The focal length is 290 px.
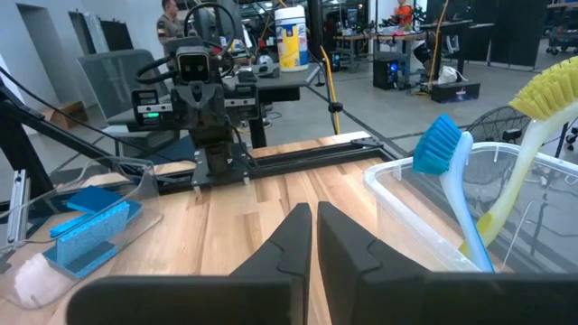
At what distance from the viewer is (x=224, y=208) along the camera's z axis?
55.6cm

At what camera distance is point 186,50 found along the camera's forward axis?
43.5cm

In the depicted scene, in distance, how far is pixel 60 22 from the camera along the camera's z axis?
4.874 meters

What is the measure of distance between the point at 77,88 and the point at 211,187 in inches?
235.47

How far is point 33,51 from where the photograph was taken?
4660 mm

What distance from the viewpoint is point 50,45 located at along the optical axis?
487.3cm

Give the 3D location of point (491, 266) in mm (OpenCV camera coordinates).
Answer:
(188, 94, 265)

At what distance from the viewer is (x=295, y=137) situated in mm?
3243

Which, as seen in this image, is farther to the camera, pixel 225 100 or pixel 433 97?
pixel 433 97

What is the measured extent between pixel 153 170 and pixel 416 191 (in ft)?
1.461

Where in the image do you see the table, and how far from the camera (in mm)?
(266, 191), 594 mm

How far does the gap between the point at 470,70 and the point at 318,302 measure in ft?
19.544

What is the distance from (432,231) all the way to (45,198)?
67.4cm

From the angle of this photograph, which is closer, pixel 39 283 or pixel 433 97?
pixel 39 283

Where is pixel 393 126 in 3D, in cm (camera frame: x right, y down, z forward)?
(119.5, -41.8, 325.7)

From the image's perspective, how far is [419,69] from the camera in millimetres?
4598

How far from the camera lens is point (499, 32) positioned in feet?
15.008

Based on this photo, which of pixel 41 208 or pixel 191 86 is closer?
pixel 191 86

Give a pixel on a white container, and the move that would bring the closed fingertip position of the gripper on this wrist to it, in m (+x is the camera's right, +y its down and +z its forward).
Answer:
[291,37], offset (0.007, -0.463, 0.912)
